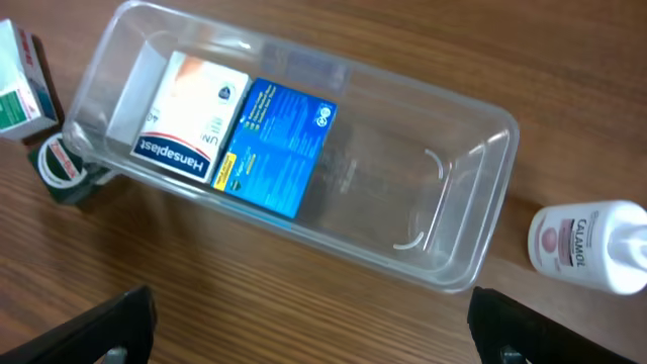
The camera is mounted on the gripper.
In the left-right direction, the white bottle is displaced from the claw by 18.4 cm right.
In the left-right direction, the small dark green Zam-Buk box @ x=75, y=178 is displaced from the claw by 24.0 cm left.
Measured along the approach axis, the fingertips are short of the small dark green Zam-Buk box by 21.4 cm.
The forward offset of the white bottle from the gripper's fingertips along the gripper's pointing direction is 11.7 cm.
